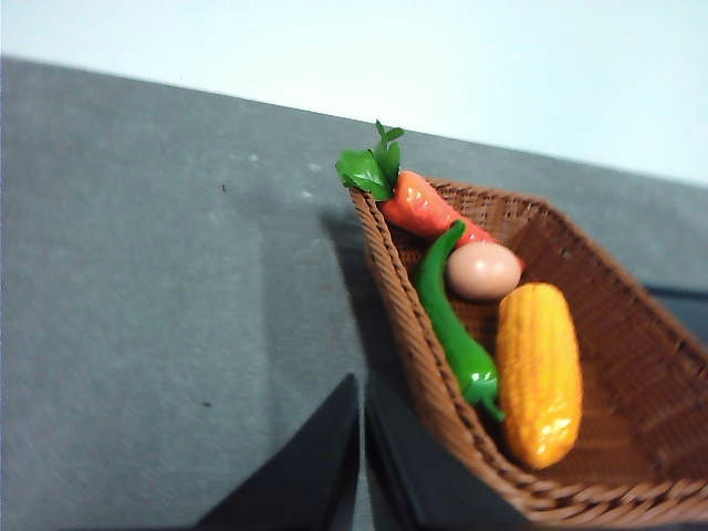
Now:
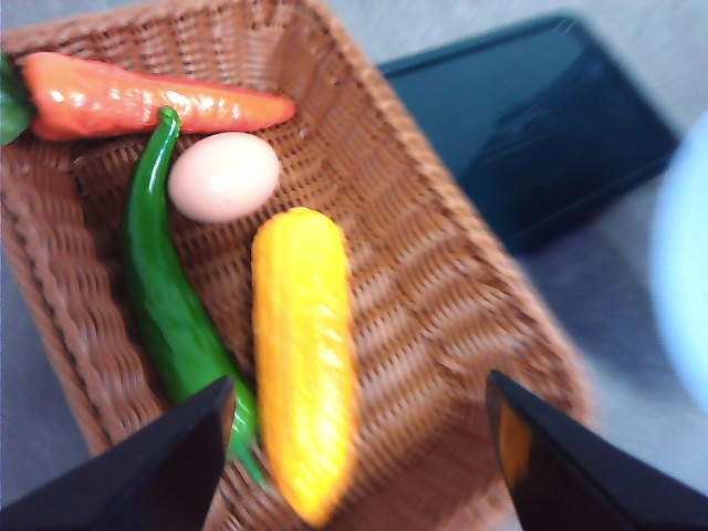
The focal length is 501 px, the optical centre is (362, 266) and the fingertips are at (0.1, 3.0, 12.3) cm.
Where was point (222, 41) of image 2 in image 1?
[486, 216]
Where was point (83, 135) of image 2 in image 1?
[410, 217]
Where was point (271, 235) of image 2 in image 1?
[521, 289]
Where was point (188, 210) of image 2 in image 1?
[456, 282]
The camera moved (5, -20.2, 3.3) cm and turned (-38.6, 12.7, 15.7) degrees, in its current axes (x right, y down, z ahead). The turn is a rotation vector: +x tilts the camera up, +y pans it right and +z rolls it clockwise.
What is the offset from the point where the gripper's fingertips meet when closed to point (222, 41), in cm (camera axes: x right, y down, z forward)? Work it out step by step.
In image 1: (486, 216)
Lens distortion: small
Corrected for the turn = (486, 216) rotated by (38.6, -12.7, -15.7) degrees = (311, -243)
Disparity in y = -243 - 41 = -284 px
Pixels from centre = -243 - 266 = -509 px
Depth = (focal length × move down - pixels from centre × move ahead) / disparity = (501 × (-20.2) - (-509) × 3.3) / (-284) = (-10120.2 - (-1679.7)) / (-284) = -8440.5 / (-284) = 29.7 cm
Right of the camera = (x - centre x) × depth / focal length = (222 - 362) × 29.7 / 501 = -8.3 cm
Down from the camera = (y - centre y) × depth / focal length = (41 - 266) × 29.7 / 501 = -13.3 cm
Offset = (right, down, depth) - fingertips = (-8.3, -13.3, 29.7) - (0.1, 3.0, 12.3) = (-8.4, -16.3, 17.4) cm
Between the fingers? no
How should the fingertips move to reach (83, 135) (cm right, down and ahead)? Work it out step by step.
In image 1: (410, 217)
Lens distortion: small
Corrected for the turn = (410, 217) rotated by (38.6, -12.7, -15.7) degrees = (209, -219)
Disparity in y = -219 - 135 = -354 px
Pixels from centre = -219 - 266 = -485 px
Depth = (focal length × move down - pixels from centre × move ahead) / disparity = (501 × (-20.2) - (-485) × 3.3) / (-354) = (-10120.2 - (-1600.5)) / (-354) = -8519.7 / (-354) = 24.1 cm
Right of the camera ≈ -13.3 cm
Down from the camera ≈ -6.2 cm
Offset = (right, down, depth) - fingertips = (-13.3, -6.2, 24.1) - (0.1, 3.0, 12.3) = (-13.4, -9.2, 11.8) cm
Between the fingers? no
